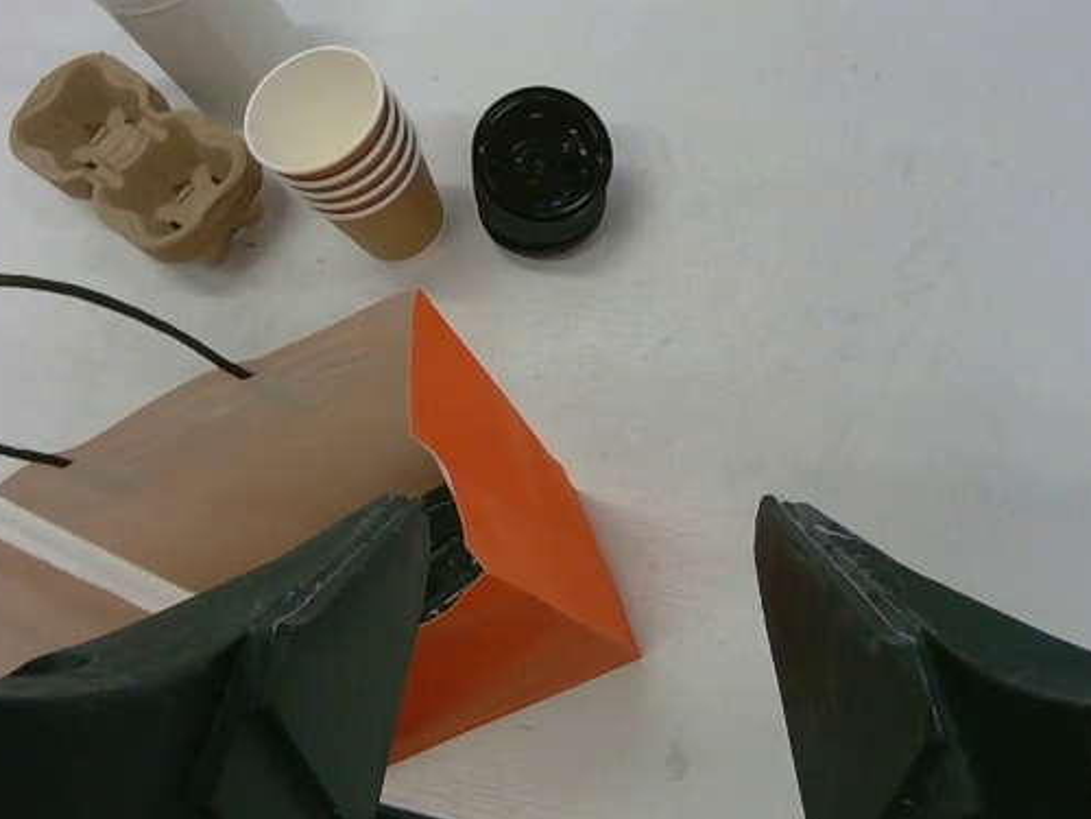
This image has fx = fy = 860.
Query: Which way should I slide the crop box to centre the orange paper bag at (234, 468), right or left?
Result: left
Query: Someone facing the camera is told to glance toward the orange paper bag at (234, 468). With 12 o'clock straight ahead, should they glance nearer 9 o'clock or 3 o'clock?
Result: 3 o'clock
